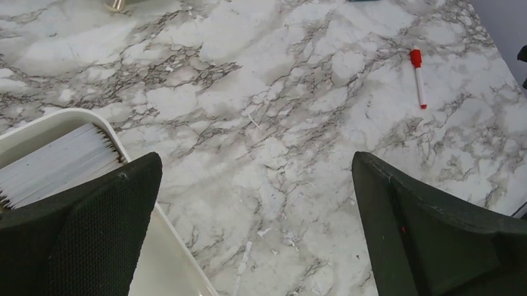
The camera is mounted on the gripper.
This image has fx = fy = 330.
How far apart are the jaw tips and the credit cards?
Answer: 21.5cm
